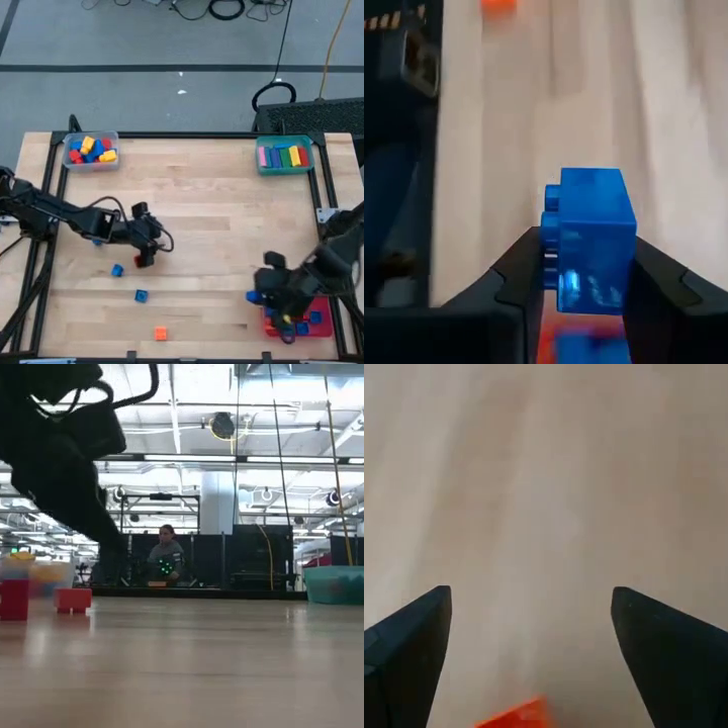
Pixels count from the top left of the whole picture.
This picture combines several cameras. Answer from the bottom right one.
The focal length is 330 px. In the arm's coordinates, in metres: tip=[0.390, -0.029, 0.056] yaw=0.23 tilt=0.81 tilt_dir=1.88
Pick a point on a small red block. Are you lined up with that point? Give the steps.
Small red block: at (514, 714)
Where the gripper would land if it went straight down: (532, 640)
Offset right in the image ≈ -0.010 m
Offset up in the image ≈ -0.033 m
Image right, in the arm's axes = (cos(yaw), sin(yaw)) = (cos(0.23), sin(0.23)) = (0.974, 0.228)
Image up, in the arm's axes = (-sin(yaw), cos(yaw)) = (-0.228, 0.974)
Move = offset right · image right + offset up · image up = -0.010 · (0.974, 0.228) + (-0.033) · (-0.228, 0.974) = (-0.002, -0.034) m
Target = tip + move = (0.390, -0.029) + (-0.002, -0.034) = (0.388, -0.063) m
Distance to move = √((-0.002)² + (-0.034)²) = 0.034 m
Lined up (within 0.02 m)? 0.034 ≥ 0.02, so no
